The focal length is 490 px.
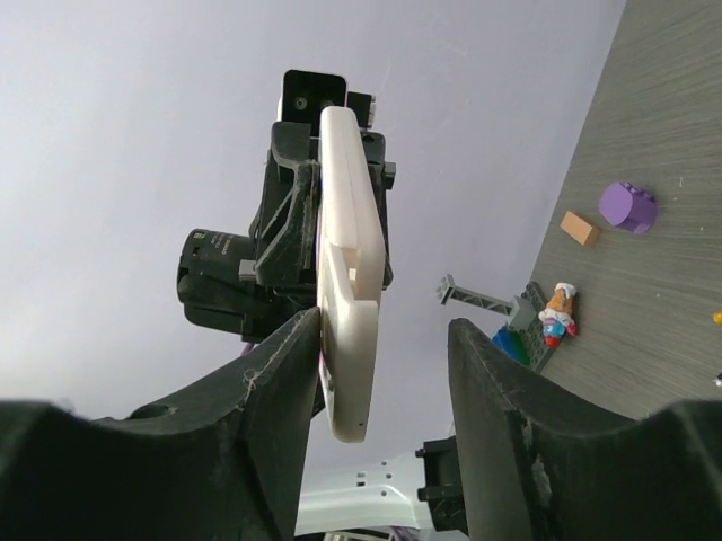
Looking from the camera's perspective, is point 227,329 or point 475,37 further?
point 475,37

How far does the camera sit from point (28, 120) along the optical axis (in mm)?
710

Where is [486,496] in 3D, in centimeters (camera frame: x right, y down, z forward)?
(2.3, 4.1, 8.6)

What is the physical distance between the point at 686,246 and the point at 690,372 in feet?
0.402

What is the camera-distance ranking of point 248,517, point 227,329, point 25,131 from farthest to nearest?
point 25,131, point 227,329, point 248,517

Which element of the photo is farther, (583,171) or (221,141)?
(221,141)

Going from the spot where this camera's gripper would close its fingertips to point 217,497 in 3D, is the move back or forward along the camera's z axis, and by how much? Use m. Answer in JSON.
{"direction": "back", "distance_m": 0.087}

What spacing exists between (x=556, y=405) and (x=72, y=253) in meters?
0.806

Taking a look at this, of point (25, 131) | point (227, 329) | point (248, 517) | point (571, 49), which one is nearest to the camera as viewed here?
point (248, 517)

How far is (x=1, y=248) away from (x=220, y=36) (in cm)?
44.0

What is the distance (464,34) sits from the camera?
744 mm

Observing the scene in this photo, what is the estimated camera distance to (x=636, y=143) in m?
0.561

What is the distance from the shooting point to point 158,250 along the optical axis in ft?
2.468

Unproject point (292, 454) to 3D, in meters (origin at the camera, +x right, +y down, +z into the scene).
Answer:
(-0.015, 0.040, 0.107)

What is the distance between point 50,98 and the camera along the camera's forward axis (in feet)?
2.320

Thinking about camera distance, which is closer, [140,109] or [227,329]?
[227,329]

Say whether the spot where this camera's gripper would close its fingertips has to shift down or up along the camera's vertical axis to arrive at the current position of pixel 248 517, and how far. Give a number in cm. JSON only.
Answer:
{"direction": "down", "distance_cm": 2.1}

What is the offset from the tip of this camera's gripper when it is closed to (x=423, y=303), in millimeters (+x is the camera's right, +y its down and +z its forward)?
(97, 37, 650)

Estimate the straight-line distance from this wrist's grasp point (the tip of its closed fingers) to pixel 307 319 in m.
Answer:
0.025

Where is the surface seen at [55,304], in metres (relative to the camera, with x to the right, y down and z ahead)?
(-0.452, 0.051, 0.751)

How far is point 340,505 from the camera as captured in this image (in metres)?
0.485

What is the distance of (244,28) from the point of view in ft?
2.339

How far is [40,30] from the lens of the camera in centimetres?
69.1

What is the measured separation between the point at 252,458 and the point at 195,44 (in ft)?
2.487

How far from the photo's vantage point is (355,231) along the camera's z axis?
0.136 meters

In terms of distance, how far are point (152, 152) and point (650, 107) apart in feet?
2.198

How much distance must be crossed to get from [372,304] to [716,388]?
0.378 meters
